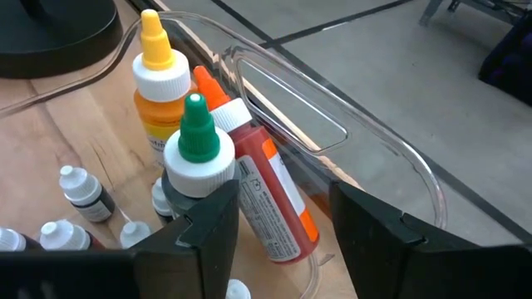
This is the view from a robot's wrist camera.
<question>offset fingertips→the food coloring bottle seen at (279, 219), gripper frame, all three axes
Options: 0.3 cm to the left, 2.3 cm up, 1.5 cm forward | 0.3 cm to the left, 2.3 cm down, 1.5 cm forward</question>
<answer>0.3 cm to the left, 2.3 cm down, 1.5 cm forward</answer>
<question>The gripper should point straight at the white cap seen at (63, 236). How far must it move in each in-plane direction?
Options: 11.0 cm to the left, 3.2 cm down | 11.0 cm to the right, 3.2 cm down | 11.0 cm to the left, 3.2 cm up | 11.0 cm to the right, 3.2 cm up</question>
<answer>11.0 cm to the left, 3.2 cm down</answer>
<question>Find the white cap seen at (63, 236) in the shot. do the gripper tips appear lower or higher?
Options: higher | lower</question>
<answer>higher</answer>
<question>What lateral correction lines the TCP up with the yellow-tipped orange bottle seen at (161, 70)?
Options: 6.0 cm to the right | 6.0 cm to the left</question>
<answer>6.0 cm to the left</answer>
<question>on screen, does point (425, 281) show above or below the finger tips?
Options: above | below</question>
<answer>below</answer>
